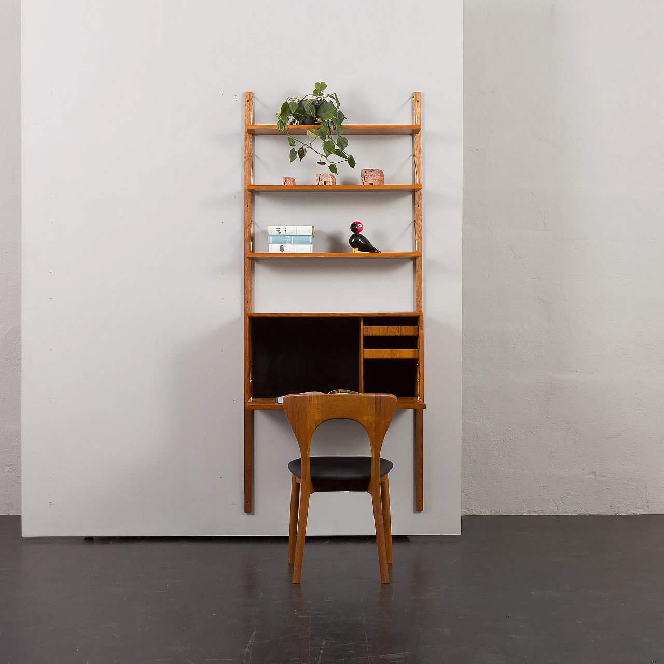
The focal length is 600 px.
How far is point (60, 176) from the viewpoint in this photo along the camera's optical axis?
134 inches

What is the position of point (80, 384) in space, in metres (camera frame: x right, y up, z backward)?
(-1.42, -0.30, -3.41)

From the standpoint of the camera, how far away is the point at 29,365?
341 centimetres

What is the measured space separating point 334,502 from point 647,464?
6.80 ft

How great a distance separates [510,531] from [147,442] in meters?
2.16

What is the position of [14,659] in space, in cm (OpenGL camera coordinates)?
(-111, -114, -210)

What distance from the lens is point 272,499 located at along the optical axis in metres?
3.43

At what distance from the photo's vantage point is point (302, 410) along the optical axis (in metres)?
2.66

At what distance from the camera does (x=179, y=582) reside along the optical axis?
2773mm

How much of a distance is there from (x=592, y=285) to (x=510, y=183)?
840 millimetres

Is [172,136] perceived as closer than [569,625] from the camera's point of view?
No

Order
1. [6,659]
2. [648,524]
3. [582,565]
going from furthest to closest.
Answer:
[648,524] > [582,565] > [6,659]

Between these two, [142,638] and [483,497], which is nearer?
[142,638]

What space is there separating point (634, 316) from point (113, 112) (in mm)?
3412

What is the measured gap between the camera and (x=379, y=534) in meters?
2.72

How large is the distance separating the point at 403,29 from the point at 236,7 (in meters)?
0.95

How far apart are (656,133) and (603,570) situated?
273 cm

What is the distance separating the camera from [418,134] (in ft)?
10.9

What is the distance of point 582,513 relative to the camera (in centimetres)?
388

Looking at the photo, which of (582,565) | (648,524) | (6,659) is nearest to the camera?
(6,659)

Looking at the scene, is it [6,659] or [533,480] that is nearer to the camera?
[6,659]

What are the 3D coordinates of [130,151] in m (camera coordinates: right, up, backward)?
(-1.14, 1.02, -3.40)

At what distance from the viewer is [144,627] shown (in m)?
2.33
